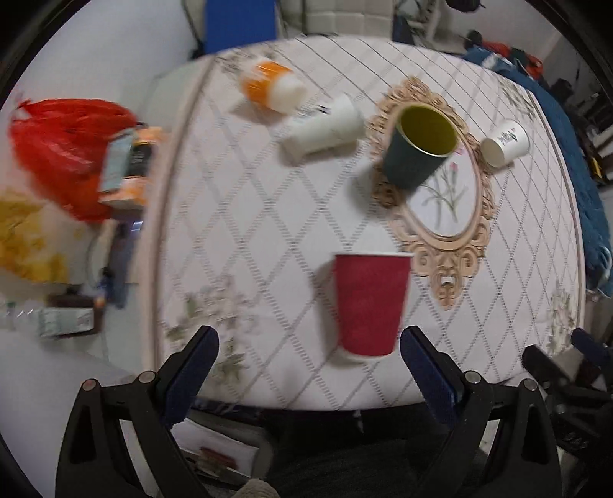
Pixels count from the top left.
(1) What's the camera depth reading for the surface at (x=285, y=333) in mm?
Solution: 284 mm
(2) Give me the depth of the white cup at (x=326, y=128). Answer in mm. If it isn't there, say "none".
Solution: 255 mm
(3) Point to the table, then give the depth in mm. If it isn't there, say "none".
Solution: (x=268, y=238), 299 mm
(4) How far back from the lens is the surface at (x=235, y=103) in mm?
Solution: 330 mm
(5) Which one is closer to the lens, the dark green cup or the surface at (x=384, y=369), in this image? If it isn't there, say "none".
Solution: the dark green cup
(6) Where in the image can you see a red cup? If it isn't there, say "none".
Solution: (x=370, y=305)
